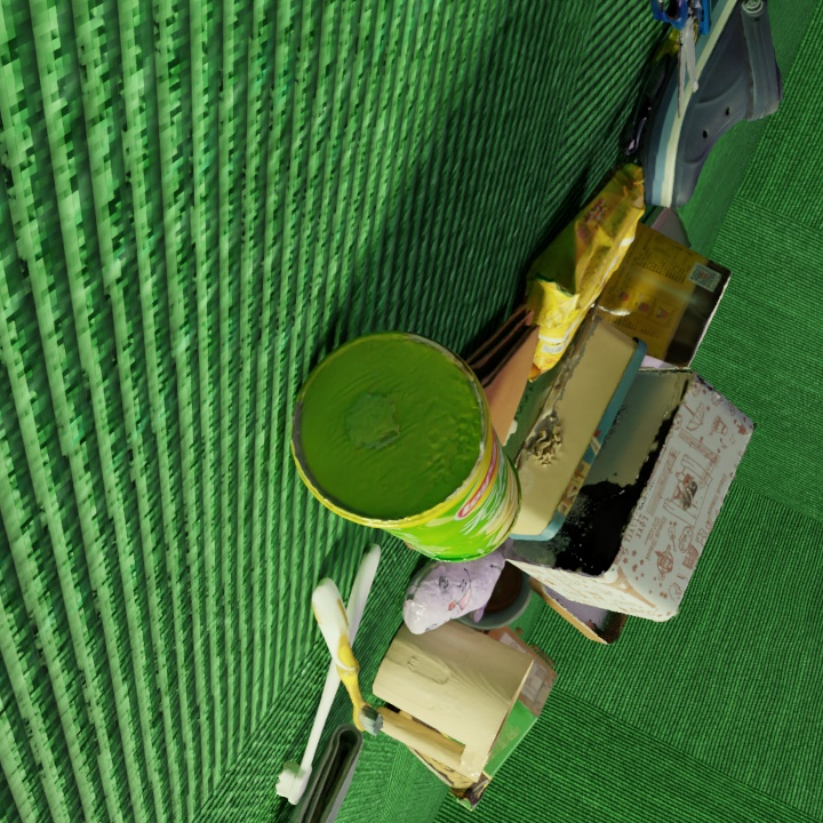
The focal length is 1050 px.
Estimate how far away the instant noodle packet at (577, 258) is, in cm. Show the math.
Edge pixels: (643, 186), (532, 363)
Actual span ≈ 14.0 cm
Apparent span = √((643 − 532)² + (363 − 186)²) = 209 px
Depth = focal length × actual span ÷ apparent span = 1050 × 14.0 ÷ 209 = 70.3 cm
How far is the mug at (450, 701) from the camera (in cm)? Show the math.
Edge pixels: (383, 657), (508, 716)
Actual span ≈ 11.0 cm
Apparent span = √((508 − 383)² + (716 − 657)²) = 138 px
Depth = focal length × actual span ÷ apparent span = 1050 × 11.0 ÷ 138 = 83.7 cm
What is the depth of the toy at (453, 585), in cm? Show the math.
Edge pixels: (402, 607), (504, 565)
Actual span ≈ 8.3 cm
Apparent span = √((504 − 402)² + (607 − 565)²) = 110 px
Depth = focal length × actual span ÷ apparent span = 1050 × 8.3 ÷ 110 = 79.2 cm
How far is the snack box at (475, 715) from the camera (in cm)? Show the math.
Edge pixels: (515, 630), (421, 761)
Actual span ≈ 14.2 cm
Apparent span = √((515 − 421)² + (761 − 630)²) = 161 px
Depth = focal length × actual span ÷ apparent span = 1050 × 14.2 ÷ 161 = 92.6 cm
